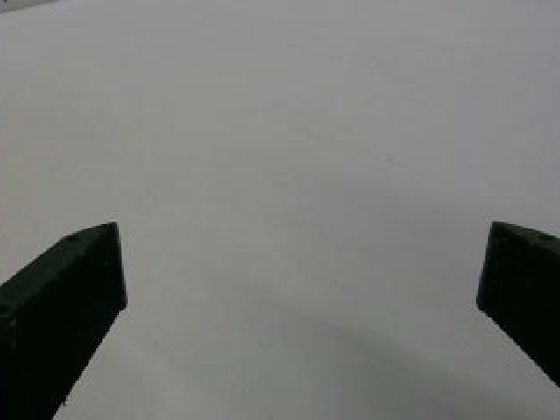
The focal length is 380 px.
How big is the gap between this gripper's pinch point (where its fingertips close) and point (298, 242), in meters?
0.05

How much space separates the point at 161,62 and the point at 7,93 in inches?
4.35

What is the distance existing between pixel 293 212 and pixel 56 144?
0.494 ft

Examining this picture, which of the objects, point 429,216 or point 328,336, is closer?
point 328,336

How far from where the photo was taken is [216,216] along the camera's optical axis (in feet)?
0.58

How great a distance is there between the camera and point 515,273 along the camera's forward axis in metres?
0.08

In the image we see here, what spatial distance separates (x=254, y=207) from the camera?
179 millimetres

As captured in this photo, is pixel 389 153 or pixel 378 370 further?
pixel 389 153

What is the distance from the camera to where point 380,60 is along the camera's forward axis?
0.818 ft

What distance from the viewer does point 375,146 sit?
199 mm

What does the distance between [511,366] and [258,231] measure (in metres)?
0.10

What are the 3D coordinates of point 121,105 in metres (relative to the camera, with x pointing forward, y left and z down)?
(0.240, 0.102, -0.067)

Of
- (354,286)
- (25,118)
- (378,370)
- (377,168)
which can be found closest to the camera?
(378,370)

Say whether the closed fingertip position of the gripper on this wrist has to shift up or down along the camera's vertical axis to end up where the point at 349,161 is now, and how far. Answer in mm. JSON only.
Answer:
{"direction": "up", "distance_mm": 31}

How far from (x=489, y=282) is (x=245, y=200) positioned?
114mm

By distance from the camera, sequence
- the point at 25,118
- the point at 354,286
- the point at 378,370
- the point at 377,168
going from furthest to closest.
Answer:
the point at 25,118
the point at 377,168
the point at 354,286
the point at 378,370

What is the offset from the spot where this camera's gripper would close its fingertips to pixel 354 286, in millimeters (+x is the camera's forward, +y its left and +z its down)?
(38, -25, 24)

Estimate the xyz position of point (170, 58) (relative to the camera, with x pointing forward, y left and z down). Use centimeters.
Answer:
(27.2, 7.9, -11.0)

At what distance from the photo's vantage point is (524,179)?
0.587 feet

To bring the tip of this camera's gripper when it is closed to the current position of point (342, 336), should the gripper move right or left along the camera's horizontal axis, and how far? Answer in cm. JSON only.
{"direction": "right", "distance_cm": 1.8}

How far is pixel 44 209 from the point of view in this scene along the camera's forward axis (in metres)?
0.19

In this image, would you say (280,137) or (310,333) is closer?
(310,333)

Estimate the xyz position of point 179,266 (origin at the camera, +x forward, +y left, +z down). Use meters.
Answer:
(0.161, 0.043, 0.024)

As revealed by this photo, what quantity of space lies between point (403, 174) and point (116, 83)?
19.9 cm

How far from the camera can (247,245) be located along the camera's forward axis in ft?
0.54

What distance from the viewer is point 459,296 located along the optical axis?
14.5cm

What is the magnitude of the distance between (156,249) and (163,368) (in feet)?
0.17
